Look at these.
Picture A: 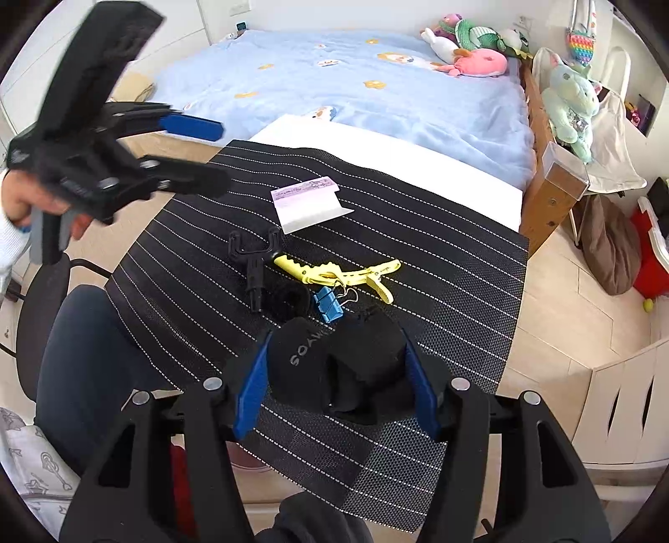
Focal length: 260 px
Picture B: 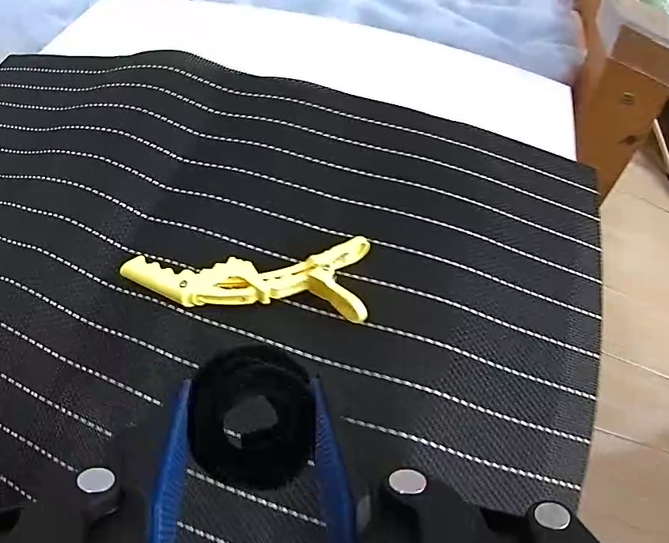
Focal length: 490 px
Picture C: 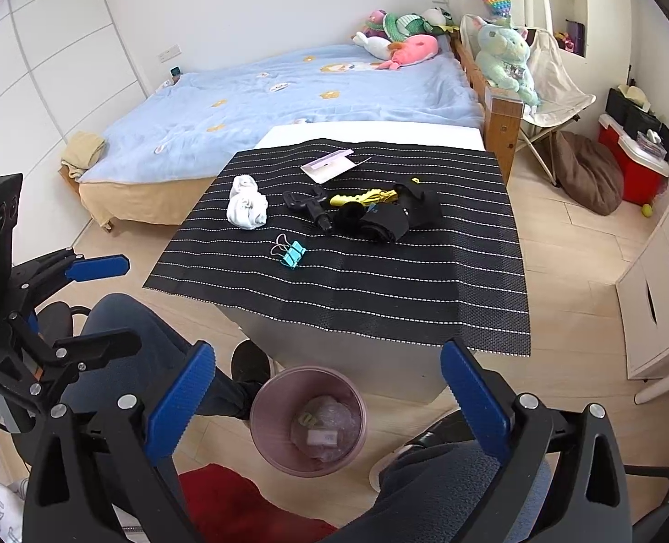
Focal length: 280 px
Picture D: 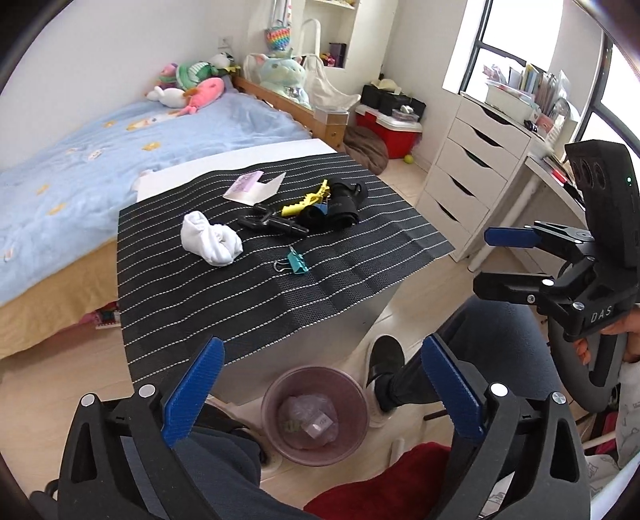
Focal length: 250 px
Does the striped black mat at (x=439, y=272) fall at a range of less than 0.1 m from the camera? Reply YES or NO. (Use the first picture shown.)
NO.
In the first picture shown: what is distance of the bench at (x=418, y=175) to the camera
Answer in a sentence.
The bench at (x=418, y=175) sits about 0.272 m away.
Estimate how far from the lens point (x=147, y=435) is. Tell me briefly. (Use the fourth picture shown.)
Around 0.044 m.
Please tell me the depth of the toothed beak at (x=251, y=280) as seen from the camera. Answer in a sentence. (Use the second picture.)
I'd say 0.192 m.
